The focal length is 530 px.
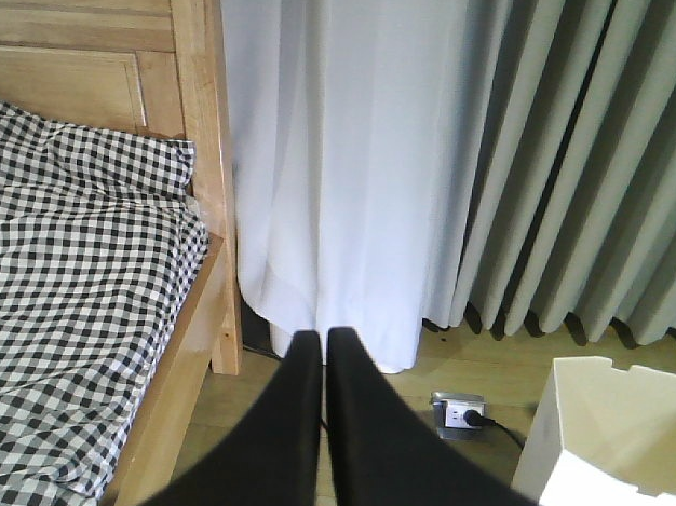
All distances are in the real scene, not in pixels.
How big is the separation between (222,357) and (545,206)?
0.81 meters

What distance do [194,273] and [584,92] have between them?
0.81 meters

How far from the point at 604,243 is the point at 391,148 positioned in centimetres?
65.6

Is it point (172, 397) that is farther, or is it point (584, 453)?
point (584, 453)

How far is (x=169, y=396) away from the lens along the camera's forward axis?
0.76 m

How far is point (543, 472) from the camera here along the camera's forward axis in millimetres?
692

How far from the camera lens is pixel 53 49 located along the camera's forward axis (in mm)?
837

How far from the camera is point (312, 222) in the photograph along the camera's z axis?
1.06 metres

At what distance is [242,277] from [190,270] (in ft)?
0.83

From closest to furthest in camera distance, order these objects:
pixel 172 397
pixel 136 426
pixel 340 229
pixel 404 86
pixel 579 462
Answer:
pixel 579 462, pixel 136 426, pixel 172 397, pixel 404 86, pixel 340 229

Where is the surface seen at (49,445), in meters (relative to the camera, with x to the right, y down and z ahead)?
(-0.272, 0.181, 0.507)

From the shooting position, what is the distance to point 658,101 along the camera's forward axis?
105.6 cm

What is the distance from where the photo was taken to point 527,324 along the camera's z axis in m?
1.50

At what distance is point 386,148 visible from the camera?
1005 mm

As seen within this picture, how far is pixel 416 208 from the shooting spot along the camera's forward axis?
1.06 metres

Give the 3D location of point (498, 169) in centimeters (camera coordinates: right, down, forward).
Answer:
(34.0, -17.7, 114.0)

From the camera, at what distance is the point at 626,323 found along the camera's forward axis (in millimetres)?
1455

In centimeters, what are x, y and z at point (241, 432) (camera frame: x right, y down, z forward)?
(-1.4, 2.6, 7.8)

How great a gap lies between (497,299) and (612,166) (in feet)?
1.36

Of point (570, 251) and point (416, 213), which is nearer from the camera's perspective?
point (416, 213)

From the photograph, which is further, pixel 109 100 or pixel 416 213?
pixel 416 213

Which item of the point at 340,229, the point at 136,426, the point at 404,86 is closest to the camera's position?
the point at 136,426

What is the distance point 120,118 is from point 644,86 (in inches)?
38.38
